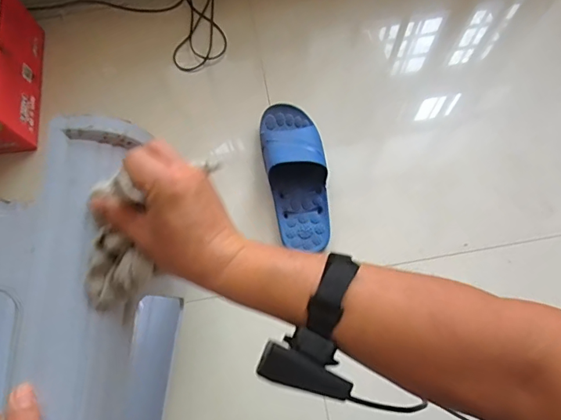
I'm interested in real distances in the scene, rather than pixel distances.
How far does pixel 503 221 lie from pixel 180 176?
690 millimetres

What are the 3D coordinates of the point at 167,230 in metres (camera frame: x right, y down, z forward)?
(-0.092, 0.016, 0.376)

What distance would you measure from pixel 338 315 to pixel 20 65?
774mm

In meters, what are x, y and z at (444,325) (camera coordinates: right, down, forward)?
(0.113, 0.079, 0.313)

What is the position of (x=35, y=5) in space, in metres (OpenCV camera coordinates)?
(-0.481, -0.403, 0.906)

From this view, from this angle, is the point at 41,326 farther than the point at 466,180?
No

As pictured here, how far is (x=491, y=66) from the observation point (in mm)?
1301

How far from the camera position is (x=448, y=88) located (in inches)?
59.37

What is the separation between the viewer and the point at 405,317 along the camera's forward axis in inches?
12.84

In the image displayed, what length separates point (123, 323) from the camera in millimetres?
454

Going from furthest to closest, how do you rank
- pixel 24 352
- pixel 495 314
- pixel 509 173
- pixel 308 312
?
pixel 509 173 → pixel 24 352 → pixel 308 312 → pixel 495 314

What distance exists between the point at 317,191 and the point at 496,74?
2.807 ft

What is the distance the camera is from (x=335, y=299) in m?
0.343

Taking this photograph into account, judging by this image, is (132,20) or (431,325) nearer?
(431,325)

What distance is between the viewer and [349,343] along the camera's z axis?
345 millimetres

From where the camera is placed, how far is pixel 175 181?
14.55 inches

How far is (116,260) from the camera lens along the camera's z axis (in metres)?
0.421

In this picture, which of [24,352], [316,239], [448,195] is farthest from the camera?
[448,195]

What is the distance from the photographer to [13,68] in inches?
31.49

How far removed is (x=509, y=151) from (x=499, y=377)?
0.695 meters

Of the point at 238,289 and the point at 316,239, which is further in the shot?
the point at 316,239

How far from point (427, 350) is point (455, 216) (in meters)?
0.651

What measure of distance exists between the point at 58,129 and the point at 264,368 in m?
0.285
